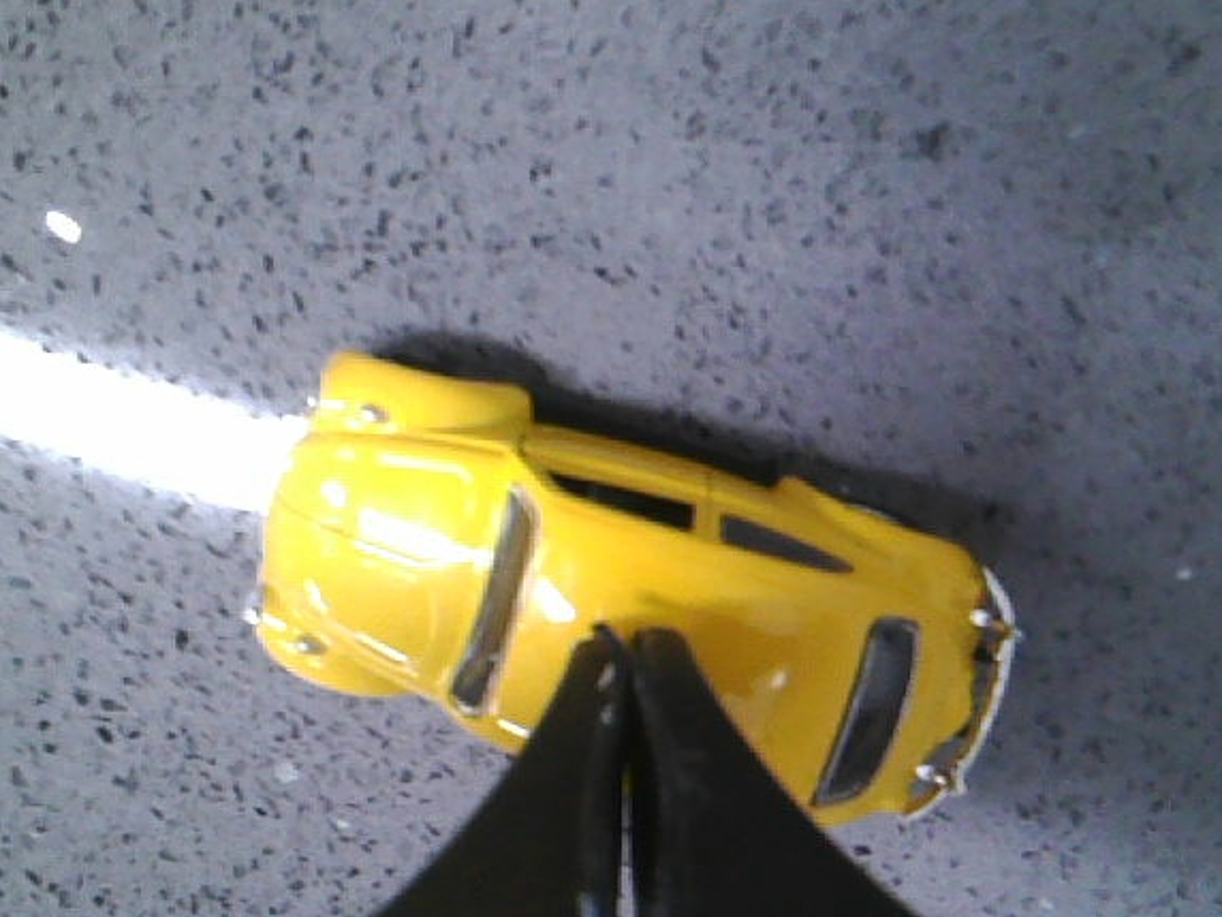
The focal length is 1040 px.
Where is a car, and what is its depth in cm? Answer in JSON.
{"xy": [449, 535], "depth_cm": 13.1}
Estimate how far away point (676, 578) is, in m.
0.126
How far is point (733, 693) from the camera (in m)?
0.126
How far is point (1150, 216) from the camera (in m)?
0.157
